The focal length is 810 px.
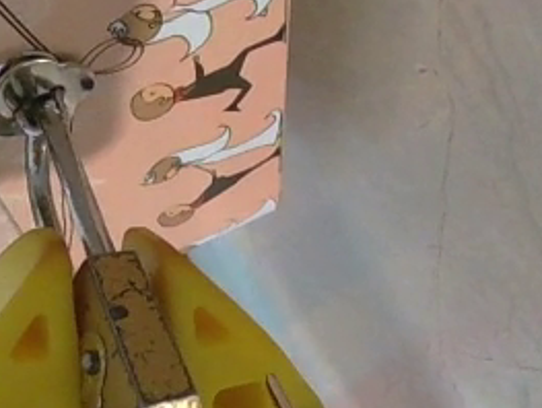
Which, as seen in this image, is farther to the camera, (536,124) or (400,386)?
(400,386)

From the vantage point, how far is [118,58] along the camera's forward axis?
15.4 cm

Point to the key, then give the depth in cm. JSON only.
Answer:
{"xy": [279, 396], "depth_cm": 12.1}

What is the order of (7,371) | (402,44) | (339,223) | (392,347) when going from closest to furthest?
(7,371), (402,44), (339,223), (392,347)

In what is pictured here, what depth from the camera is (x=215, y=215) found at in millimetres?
222

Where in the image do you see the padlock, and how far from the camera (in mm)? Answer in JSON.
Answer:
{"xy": [134, 367], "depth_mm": 101}

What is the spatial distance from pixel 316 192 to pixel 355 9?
11.1 cm

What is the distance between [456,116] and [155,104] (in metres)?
0.066

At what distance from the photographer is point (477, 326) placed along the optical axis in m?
0.233

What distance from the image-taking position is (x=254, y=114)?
19.3 centimetres

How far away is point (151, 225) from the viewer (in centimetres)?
21.2

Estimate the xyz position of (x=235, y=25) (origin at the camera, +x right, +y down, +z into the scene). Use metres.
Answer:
(-0.007, -0.036, 0.164)

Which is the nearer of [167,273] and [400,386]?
[167,273]

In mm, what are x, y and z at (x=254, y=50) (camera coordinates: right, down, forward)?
(-3, -33, 174)

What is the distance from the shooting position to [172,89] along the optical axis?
6.70 inches

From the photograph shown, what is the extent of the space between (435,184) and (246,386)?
102 millimetres

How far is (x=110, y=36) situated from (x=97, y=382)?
6.8 centimetres

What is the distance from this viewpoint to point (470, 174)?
0.188m

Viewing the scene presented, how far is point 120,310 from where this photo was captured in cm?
10.7
